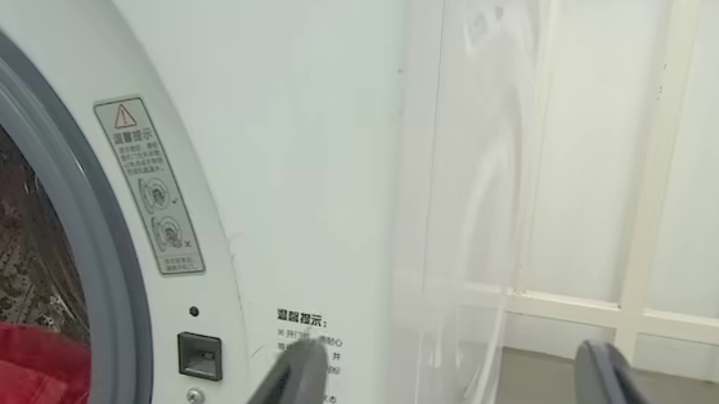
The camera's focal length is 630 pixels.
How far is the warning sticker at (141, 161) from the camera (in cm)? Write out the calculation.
Physical span ≈ 8.3 cm
Edges: (116, 99), (187, 273)
Span in the image = √((187 - 116)² + (273 - 99)²) = 188 px
Distance from the camera = focal length × physical span / span in the image = 630 × 8.3 / 188 = 27.8 cm
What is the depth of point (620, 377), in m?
0.09
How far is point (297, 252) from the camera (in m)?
0.25
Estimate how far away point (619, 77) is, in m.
1.05
